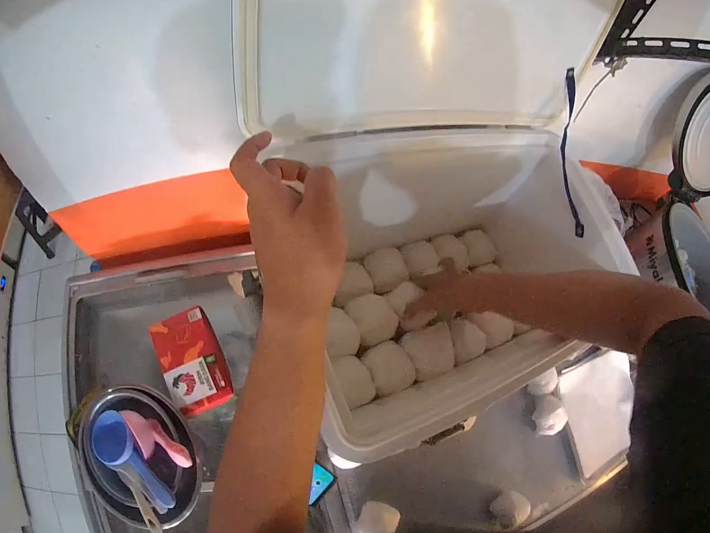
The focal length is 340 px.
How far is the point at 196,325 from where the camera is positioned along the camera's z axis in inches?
21.35

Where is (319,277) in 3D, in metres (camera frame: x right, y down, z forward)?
(-0.024, 0.007, 0.224)

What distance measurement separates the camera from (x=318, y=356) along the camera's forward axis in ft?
0.77

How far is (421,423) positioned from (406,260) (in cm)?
39.7

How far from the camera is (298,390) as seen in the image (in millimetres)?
221

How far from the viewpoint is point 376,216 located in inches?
20.47

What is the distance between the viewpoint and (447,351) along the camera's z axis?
49.8 centimetres

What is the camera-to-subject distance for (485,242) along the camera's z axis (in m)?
0.67

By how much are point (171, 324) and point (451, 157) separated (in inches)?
20.93

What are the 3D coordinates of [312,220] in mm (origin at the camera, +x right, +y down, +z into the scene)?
(-29, -30, 224)

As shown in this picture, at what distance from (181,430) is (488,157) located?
0.65 m

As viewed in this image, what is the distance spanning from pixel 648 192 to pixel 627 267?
91.6 centimetres

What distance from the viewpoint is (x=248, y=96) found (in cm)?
28.7

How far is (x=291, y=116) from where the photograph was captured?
12.92 inches

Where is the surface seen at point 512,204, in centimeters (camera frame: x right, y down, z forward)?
(29.6, -12.1, 59.4)

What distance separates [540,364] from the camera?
294 millimetres
